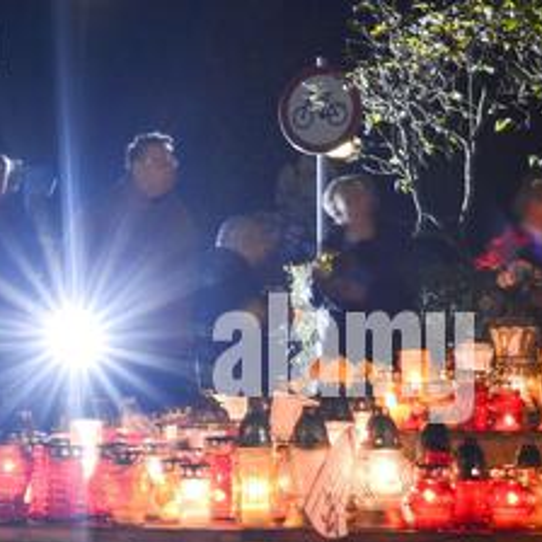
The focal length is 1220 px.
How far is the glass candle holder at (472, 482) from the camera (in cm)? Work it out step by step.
Edge pixels: (472, 436), (472, 529)
True size ≈ 29.0 cm
Size in the image = 529 − 436 = 93 px
Distance = focal length × true size ÷ size in the image = 1220 × 29.0 ÷ 93 = 380.4 cm
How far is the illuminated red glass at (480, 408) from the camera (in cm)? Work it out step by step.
Edge pixels: (486, 379), (474, 431)
True size ≈ 22.4 cm
Size in the image = √((486 − 474)² + (431 − 379)²) = 53 px
Distance = focal length × true size ÷ size in the image = 1220 × 22.4 ÷ 53 = 515.6 cm
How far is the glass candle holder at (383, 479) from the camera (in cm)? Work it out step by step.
Edge pixels: (383, 448), (383, 510)
True size ≈ 20.2 cm
Size in the image = 510 − 448 = 62 px
Distance = focal length × true size ÷ size in the image = 1220 × 20.2 ÷ 62 = 397.5 cm
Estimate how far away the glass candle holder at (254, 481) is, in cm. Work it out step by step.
Edge pixels: (255, 447), (254, 526)
True size ≈ 25.7 cm
Size in the image = √((255 − 254)² + (526 − 447)²) = 79 px
Distance = focal length × true size ÷ size in the image = 1220 × 25.7 ÷ 79 = 396.9 cm
